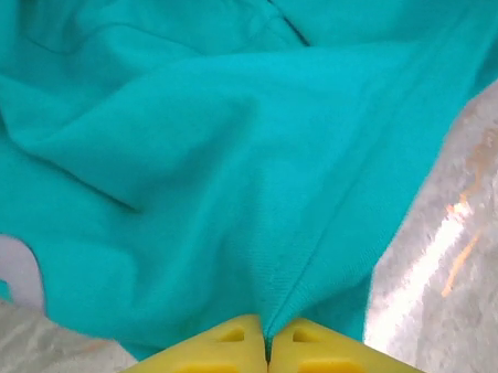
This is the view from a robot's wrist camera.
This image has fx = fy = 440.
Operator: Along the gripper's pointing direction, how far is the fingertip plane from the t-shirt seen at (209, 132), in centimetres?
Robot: 7.7 cm.
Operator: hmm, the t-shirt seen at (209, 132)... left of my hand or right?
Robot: Left.
